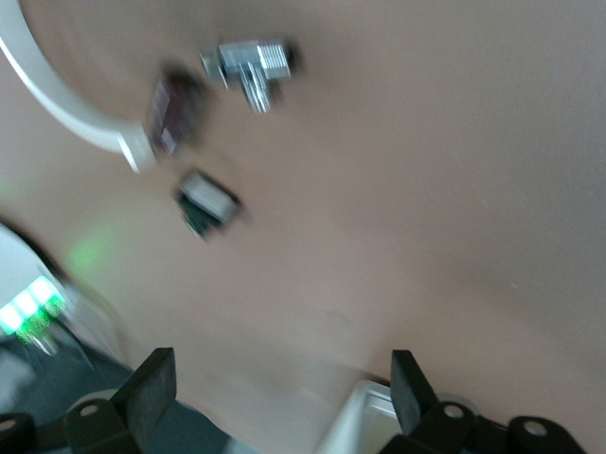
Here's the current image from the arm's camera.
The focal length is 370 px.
<question>Where along the depth axis is pixel (64, 212), counting from the camera?
[1] 22.0 cm [2] 43.3 cm</question>
<answer>2</answer>
<question>Range to pixel (211, 265)?
[1] 21.8 cm [2] 40.6 cm [3] 75.6 cm</question>
<answer>2</answer>
<question>Which is at a greater distance from the camera, pixel (462, 110) or pixel (59, 176)?
[1] pixel (59, 176) [2] pixel (462, 110)</question>
<answer>1</answer>
